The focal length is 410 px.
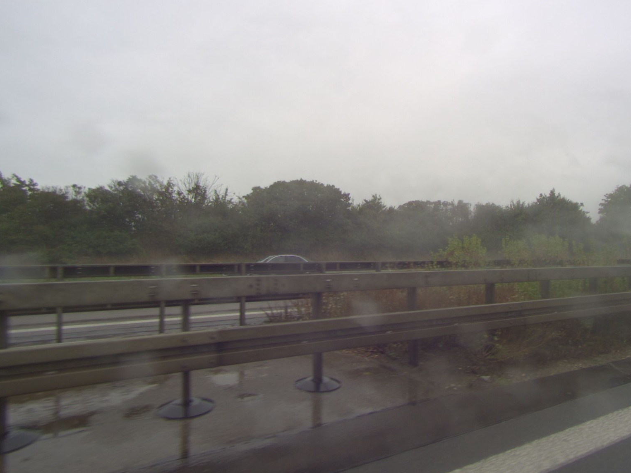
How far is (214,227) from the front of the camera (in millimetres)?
28730

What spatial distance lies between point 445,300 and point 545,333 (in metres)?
1.39

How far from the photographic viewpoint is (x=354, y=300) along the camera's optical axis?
6745 mm

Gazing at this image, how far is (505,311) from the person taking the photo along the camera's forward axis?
514cm

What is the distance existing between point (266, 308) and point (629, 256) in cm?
715

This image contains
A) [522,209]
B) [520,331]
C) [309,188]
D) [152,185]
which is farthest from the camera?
[522,209]

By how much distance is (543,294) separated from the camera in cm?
613

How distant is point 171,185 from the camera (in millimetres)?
30972

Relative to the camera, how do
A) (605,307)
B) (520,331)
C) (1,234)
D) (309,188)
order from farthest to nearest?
(309,188), (1,234), (605,307), (520,331)

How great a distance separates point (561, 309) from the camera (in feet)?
19.2

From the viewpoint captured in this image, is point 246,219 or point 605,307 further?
point 246,219

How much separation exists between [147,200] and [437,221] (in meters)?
25.6

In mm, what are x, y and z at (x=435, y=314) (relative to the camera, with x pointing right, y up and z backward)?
(1358, -847, -4546)

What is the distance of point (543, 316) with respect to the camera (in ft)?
18.1

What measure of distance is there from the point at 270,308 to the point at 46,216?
2310 centimetres

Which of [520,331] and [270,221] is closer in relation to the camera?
[520,331]

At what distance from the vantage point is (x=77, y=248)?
971 inches

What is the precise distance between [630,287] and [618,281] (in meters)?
0.28

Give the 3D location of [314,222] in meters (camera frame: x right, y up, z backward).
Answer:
(-0.08, 1.10, -33.05)

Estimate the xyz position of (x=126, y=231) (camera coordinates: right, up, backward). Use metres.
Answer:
(-11.95, 0.29, -26.66)

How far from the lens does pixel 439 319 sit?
4609 millimetres

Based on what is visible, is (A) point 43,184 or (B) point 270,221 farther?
(B) point 270,221

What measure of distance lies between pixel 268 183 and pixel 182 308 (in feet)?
100
